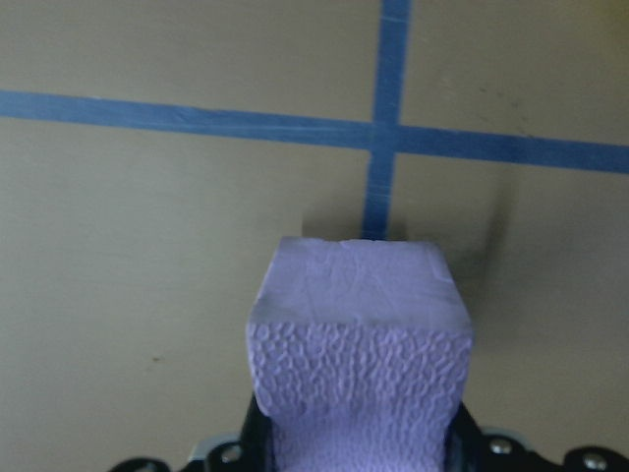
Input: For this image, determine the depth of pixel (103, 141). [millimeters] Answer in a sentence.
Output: Relative to the camera, pixel (103, 141) sits at a depth of 180 mm.
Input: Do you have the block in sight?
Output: yes
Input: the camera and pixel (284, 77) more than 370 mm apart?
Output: no
